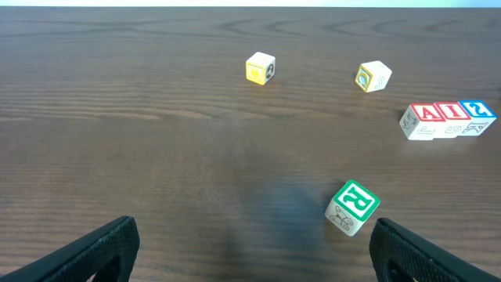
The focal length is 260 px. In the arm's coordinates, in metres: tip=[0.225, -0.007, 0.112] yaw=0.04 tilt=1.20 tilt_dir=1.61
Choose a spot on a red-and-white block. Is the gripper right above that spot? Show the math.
Red-and-white block: at (441, 120)
Spot straight below the gripper: below the image
Error right in the image ≈ 0.206 m
Error up in the image ≈ 0.164 m
Image right, in the arm's axes = (cos(yaw), sin(yaw)) = (cos(0.04), sin(0.04)) = (0.999, 0.040)
Image up, in the arm's axes = (-sin(yaw), cos(yaw)) = (-0.040, 0.999)
Move = error right × image right + error up × image up = 0.206 × (0.999, 0.040) + 0.164 × (-0.040, 0.999) = (0.199, 0.172) m
New position = tip + move = (0.225, -0.007) + (0.199, 0.172) = (0.424, 0.165) m
Length of the move = √(0.199² + 0.172²) = 0.263 m
Lined up (within 0.02 m)? 0.263 ≥ 0.02, so no
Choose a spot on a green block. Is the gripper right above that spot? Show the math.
Green block: at (354, 197)
Spot straight below the gripper: below the image
Error right in the image ≈ 0.086 m
Error up in the image ≈ 0.069 m
Image right, in the arm's axes = (cos(yaw), sin(yaw)) = (cos(0.04), sin(0.04)) = (0.999, 0.040)
Image up, in the arm's axes = (-sin(yaw), cos(yaw)) = (-0.040, 0.999)
Move = error right × image right + error up × image up = 0.086 × (0.999, 0.040) + 0.069 × (-0.040, 0.999) = (0.083, 0.072) m
New position = tip + move = (0.225, -0.007) + (0.083, 0.072) = (0.308, 0.065) m
Length of the move = √(0.083² + 0.072²) = 0.110 m
Lined up (within 0.02 m)? 0.110 ≥ 0.02, so no
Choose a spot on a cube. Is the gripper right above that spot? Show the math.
Cube: at (260, 63)
Spot straight below the gripper: below the image
Error right in the image ≈ 0.011 m
Error up in the image ≈ 0.267 m
Image right, in the arm's axes = (cos(yaw), sin(yaw)) = (cos(0.04), sin(0.04)) = (0.999, 0.040)
Image up, in the arm's axes = (-sin(yaw), cos(yaw)) = (-0.040, 0.999)
Move = error right × image right + error up × image up = 0.011 × (0.999, 0.040) + 0.267 × (-0.040, 0.999) = (0.000, 0.267) m
New position = tip + move = (0.225, -0.007) + (0.000, 0.267) = (0.225, 0.260) m
Length of the move = √(0.000² + 0.267²) = 0.267 m
Lined up (within 0.02 m)? 0.267 ≥ 0.02, so no
